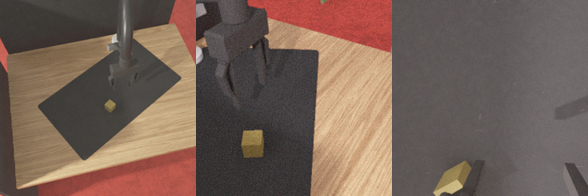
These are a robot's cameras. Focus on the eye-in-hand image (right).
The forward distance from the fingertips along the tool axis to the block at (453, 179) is 2.6 cm.
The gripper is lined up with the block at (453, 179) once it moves 8.3 cm to the left and 3.8 cm down.
